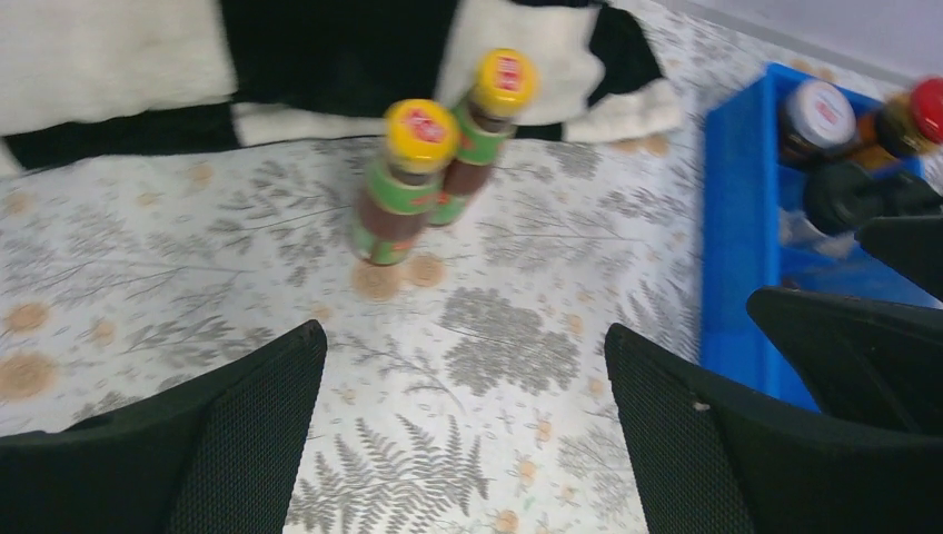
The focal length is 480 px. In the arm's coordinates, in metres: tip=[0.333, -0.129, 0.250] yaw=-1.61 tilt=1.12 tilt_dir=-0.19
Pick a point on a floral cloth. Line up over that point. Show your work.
Floral cloth: at (175, 255)
Spot straight below the gripper: (381, 362)
Error right in the picture ≈ -0.154 m
Error up in the picture ≈ 0.075 m
Picture right, in the arm's axes = (cos(yaw), sin(yaw)) = (cos(-1.61), sin(-1.61)) = (-0.039, -0.999)
Picture up, in the arm's axes = (-sin(yaw), cos(yaw)) = (0.999, -0.039)
Move = error right × picture right + error up × picture up = -0.154 × (-0.039, -0.999) + 0.075 × (0.999, -0.039) = (0.081, 0.151) m
Target = tip + move = (0.333, -0.129) + (0.081, 0.151) = (0.414, 0.022) m
Distance to move = √(0.081² + 0.151²) = 0.171 m
Lined up to begin with (within 0.02 m)? 0.171 ≥ 0.02, so no
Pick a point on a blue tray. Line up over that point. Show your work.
Blue tray: at (751, 186)
Spot straight below the gripper: (381, 362)
Error right in the picture ≈ 0.320 m
Error up in the picture ≈ 0.161 m
Picture right, in the arm's axes = (cos(yaw), sin(yaw)) = (cos(-1.61), sin(-1.61)) = (-0.039, -0.999)
Picture up, in the arm's axes = (-sin(yaw), cos(yaw)) = (0.999, -0.039)
Move = error right × picture right + error up × picture up = 0.320 × (-0.039, -0.999) + 0.161 × (0.999, -0.039) = (0.148, -0.326) m
Target = tip + move = (0.333, -0.129) + (0.148, -0.326) = (0.481, -0.455) m
Distance to move = √(0.148² + (-0.326)²) = 0.358 m
Lined up to begin with (within 0.02 m)? 0.358 ≥ 0.02, so no
